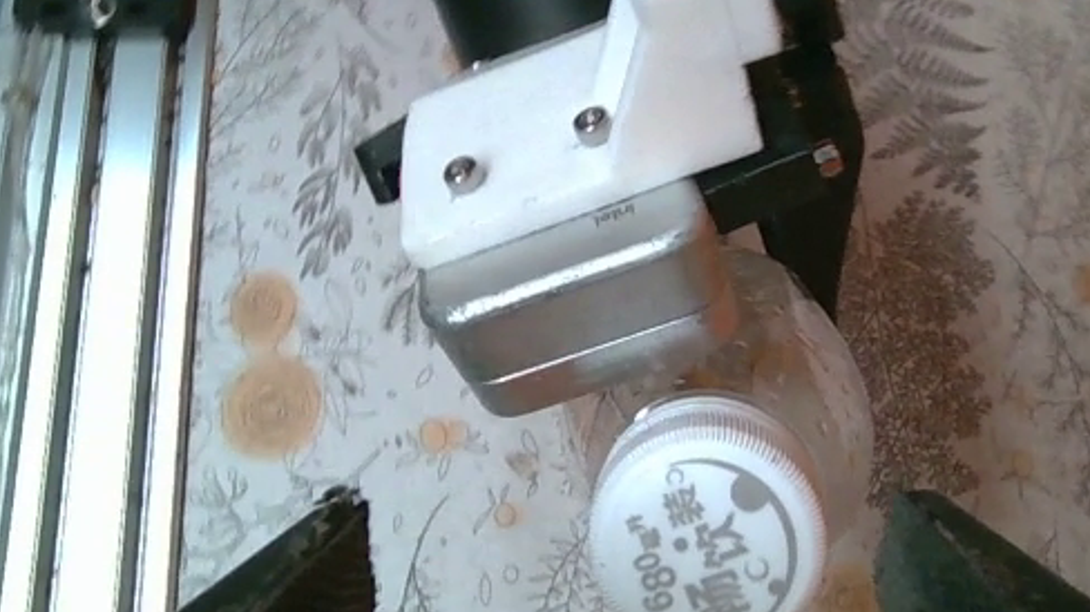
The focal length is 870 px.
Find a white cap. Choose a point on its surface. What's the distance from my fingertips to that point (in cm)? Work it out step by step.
Where the fingertips would meet: pixel (629, 538), depth ≈ 9.6 cm
White cap: pixel (704, 523), depth ≈ 10.4 cm
Ahead = object depth − fingertip depth = 10.4 − 9.6 = 0.8 cm
Right of the fingertips ≈ 0.9 cm
Down from the fingertips ≈ 0.1 cm
Distance = √(ahead² + right² + down²) = √(0.8² + 0.9² + 0.1²) = 1.2 cm
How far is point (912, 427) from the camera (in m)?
0.368
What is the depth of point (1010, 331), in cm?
38.4
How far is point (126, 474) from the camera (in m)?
0.331
